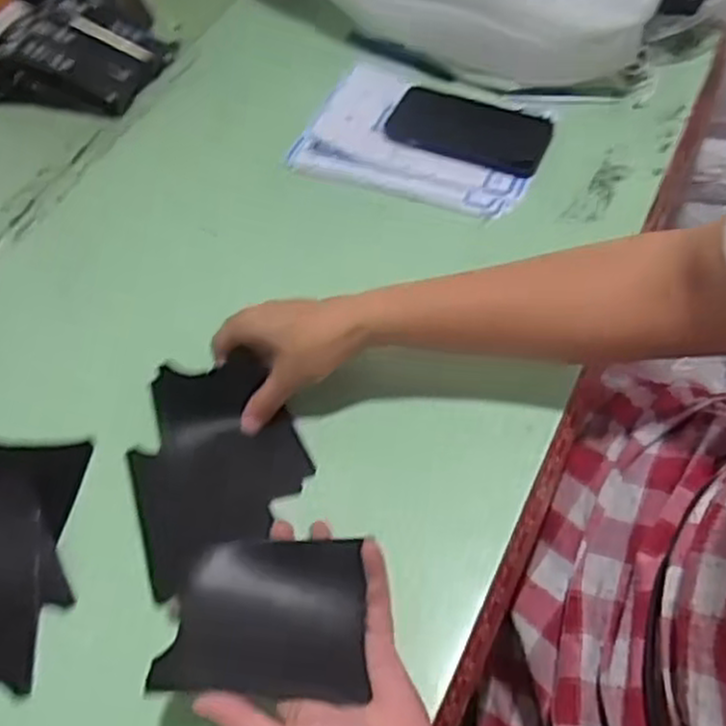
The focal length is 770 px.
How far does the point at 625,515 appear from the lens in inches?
21.17

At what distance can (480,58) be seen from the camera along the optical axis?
0.700 metres

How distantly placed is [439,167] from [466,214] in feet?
0.186

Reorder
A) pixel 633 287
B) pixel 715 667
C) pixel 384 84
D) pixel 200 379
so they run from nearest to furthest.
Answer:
pixel 715 667, pixel 633 287, pixel 200 379, pixel 384 84

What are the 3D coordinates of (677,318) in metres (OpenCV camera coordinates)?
(0.186, -0.027, 0.446)

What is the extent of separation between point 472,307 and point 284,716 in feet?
0.854

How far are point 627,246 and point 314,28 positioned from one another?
0.500 m

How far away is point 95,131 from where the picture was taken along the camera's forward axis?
79.0 centimetres

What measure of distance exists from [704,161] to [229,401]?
63.4 centimetres

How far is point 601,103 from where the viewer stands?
0.703 metres

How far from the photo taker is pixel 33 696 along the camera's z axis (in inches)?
19.60

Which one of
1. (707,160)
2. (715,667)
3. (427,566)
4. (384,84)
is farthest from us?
(707,160)

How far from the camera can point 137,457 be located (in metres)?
0.567

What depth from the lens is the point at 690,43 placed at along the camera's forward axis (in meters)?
0.709

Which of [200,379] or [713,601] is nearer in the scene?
[713,601]

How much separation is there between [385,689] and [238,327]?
0.821 feet

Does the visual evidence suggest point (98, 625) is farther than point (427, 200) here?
No

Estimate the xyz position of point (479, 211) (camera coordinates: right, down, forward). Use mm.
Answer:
(100, -131, 651)

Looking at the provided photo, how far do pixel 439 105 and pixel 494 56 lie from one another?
6.7cm

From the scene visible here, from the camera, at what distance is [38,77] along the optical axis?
756 millimetres

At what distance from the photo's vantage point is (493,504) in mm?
523

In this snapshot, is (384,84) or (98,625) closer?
(98,625)

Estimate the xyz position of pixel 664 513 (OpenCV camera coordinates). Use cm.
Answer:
(20.0, 9.9, 50.6)
